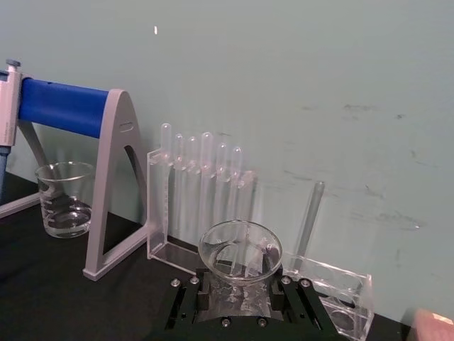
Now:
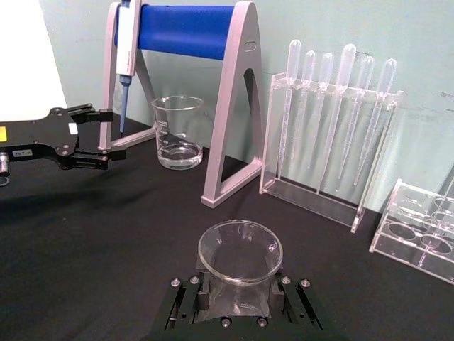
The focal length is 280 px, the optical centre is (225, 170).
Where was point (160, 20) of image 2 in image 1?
[42, 95]
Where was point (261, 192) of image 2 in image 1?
[149, 257]
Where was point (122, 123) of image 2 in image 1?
[0, 191]
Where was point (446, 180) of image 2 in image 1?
[298, 239]
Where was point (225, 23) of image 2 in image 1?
[101, 106]
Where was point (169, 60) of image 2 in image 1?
hidden
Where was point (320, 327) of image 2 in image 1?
on the gripper
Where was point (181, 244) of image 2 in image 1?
[49, 329]
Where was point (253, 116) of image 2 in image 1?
[140, 184]
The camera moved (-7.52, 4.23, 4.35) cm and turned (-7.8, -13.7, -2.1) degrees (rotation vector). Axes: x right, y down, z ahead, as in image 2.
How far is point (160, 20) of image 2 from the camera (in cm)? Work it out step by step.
Same point in image 1: (42, 95)
Lens distortion: small
With the camera's turn undone = (42, 95) rotated by (7.8, 13.7, 2.1) degrees = (124, 58)
Parallax in y = 58 − 20 = 38 px
Pixels from centre = 58 − 170 = -112 px
Depth = (focal length × move down − pixels from centre × move ahead) ÷ parallax = (280 × 4.23 − (-112) × 4.35) ÷ 38 = (1184.4 − (-487.2)) ÷ 38 = 1671.6 ÷ 38 = 44.0 cm
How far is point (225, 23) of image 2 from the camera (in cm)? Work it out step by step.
Same point in image 1: (101, 106)
Lens distortion: small
With the camera's turn undone = (101, 106) rotated by (7.8, 13.7, 2.1) degrees = (174, 67)
Parallax in x = 174 − 225 = -51 px
Pixels from centre = 174 − 225 = -51 px
Depth = (focal length × move right − pixels from centre × move ahead) ÷ parallax = (280 × (-7.52) − (-51) × 4.35) ÷ (-51) = (-2105.6 − (-221.85)) ÷ (-51) = -1883.75 ÷ (-51) = 36.9 cm
